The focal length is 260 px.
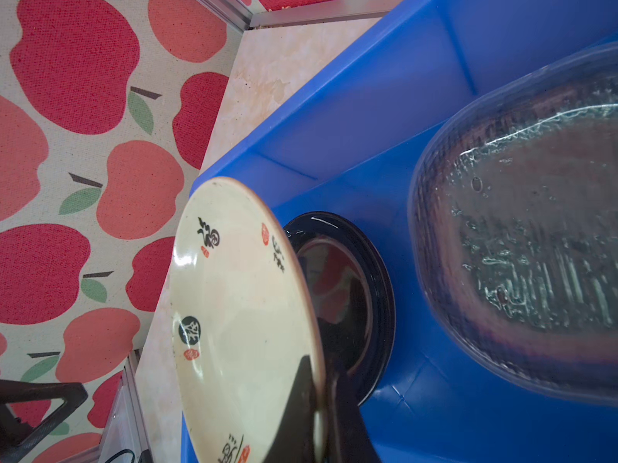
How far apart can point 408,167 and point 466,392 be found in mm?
154

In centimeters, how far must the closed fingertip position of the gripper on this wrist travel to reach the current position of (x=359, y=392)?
10.9

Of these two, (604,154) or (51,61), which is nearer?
(604,154)

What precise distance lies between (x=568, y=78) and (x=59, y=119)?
593 millimetres

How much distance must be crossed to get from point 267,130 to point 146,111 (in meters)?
0.404

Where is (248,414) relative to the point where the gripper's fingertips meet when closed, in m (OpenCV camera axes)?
(-0.036, 0.048, 0.053)

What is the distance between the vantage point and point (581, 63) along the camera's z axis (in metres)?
0.115

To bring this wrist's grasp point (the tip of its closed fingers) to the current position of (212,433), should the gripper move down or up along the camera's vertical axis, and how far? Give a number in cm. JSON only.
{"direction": "down", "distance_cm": 6.4}

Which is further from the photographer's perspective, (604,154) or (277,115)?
(277,115)

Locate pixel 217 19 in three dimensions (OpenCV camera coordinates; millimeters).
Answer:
(-171, -374, 480)

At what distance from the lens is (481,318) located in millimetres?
145

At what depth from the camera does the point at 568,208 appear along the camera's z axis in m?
0.125

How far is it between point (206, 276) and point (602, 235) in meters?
0.217

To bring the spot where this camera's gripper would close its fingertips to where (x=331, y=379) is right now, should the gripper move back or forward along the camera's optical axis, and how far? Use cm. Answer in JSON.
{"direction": "back", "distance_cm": 1.7}

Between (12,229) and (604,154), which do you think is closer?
(604,154)

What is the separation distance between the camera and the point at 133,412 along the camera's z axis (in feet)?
1.892

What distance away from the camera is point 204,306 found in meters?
0.181

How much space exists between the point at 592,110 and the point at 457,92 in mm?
70

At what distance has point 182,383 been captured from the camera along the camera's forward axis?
0.589ft

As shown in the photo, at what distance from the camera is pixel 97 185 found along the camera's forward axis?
1.545 ft

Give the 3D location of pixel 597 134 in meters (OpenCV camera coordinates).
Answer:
(0.134, -0.042, 0.113)

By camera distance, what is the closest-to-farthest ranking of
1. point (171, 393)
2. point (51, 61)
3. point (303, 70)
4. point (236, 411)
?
point (236, 411)
point (303, 70)
point (51, 61)
point (171, 393)

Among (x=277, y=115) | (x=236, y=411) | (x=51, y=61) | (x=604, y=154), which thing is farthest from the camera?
(x=51, y=61)

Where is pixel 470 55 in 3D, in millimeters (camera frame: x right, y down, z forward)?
(92, -94, 140)

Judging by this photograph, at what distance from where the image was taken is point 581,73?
0.115 metres

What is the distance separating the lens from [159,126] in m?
0.492

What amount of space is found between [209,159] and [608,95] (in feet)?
1.618
